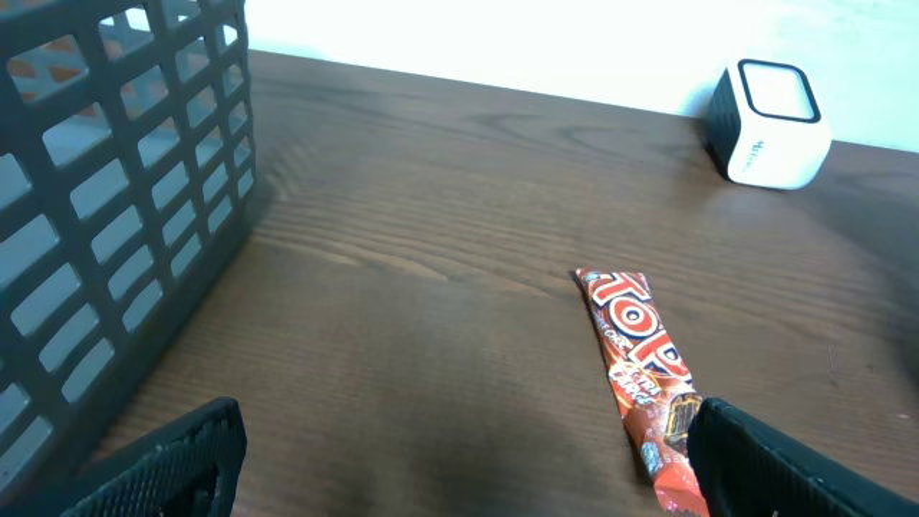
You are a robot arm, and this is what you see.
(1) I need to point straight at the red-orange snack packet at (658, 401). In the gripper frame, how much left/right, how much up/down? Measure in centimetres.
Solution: 10.4 centimetres to the right, 10.3 centimetres down.
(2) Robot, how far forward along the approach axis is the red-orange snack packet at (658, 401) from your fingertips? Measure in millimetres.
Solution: 116 millimetres.
